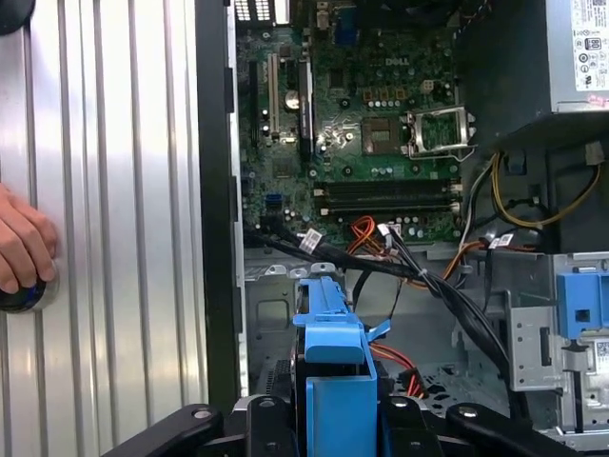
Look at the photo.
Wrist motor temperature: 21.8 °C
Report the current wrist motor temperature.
The wrist motor temperature is 21.8 °C.
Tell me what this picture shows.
It shows the inside of an open computer, with a green circuit board, bundled cables and a metal power supply, while a gripper holds a blue-framed part in the foreground and a hand is visible at the left edge.
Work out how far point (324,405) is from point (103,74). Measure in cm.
45.9 cm
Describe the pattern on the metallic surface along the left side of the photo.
It has straight parallel grooves running from the top of the photo to the bottom.
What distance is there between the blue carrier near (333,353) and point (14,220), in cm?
40.3 cm
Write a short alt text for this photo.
A gripper holds a blue-framed part over an open desktop computer case with its motherboard exposed.
